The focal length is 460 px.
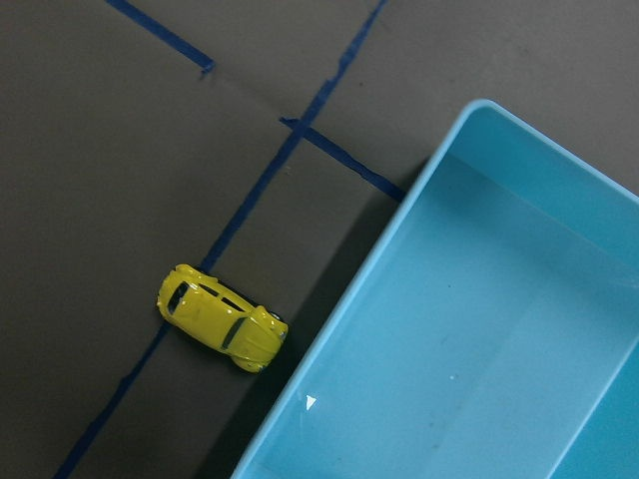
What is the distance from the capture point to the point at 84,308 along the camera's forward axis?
0.387 m

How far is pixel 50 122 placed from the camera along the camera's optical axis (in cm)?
38.4

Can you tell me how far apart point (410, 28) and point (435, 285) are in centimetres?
21.4

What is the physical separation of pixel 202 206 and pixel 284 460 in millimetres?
223

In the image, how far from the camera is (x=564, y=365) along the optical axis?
37.9cm

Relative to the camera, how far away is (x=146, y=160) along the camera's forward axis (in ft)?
1.261

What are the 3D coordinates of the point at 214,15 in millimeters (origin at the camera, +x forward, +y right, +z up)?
(383, -88, 185)

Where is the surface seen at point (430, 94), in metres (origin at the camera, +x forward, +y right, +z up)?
(0.382, 0.091, 0.119)

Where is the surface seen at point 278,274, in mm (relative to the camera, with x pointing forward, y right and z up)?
(385, -36, -31)

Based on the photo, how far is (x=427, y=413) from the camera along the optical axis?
0.382 metres

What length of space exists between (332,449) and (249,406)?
0.078m

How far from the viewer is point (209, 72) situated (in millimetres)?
383

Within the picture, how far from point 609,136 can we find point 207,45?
341 millimetres

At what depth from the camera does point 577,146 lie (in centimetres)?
38.0

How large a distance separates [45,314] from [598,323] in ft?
1.510

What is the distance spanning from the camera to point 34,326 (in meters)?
0.388

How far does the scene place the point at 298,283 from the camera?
0.385m

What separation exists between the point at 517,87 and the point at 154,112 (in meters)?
0.302
